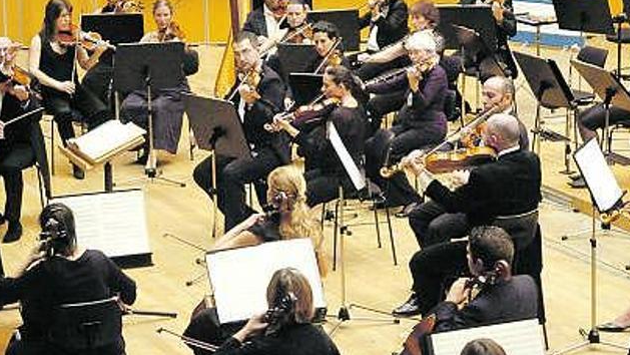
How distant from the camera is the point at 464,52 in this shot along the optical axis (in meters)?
13.5

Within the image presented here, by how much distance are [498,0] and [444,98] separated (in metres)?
3.77

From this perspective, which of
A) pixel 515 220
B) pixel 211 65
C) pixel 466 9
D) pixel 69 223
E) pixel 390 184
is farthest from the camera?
pixel 211 65

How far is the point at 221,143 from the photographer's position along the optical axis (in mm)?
10117

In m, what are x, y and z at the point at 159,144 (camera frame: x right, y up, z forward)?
(-1.36, 0.28, 12.92)

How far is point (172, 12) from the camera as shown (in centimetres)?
1287

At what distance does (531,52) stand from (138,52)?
7.10 m

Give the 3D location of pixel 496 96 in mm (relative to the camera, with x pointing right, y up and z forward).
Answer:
(1111, 494, 9037)

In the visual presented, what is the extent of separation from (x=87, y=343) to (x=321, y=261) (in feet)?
4.93

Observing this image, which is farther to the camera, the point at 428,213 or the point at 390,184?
the point at 390,184

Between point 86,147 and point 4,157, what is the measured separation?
1216 mm

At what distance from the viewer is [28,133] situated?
431 inches

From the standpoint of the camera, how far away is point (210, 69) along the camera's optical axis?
1778 centimetres

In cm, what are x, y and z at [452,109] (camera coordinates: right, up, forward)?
(115, 57, 1233)

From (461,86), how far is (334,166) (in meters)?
4.89

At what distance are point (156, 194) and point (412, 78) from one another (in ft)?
8.98

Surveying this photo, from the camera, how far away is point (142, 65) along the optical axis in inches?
475

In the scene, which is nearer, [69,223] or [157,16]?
[69,223]

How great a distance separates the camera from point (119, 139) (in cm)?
992

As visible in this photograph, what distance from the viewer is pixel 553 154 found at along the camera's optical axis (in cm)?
1268

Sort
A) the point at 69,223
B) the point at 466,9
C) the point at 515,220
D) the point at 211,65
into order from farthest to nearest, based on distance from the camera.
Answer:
the point at 211,65 → the point at 466,9 → the point at 515,220 → the point at 69,223

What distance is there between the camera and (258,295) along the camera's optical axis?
7.20m
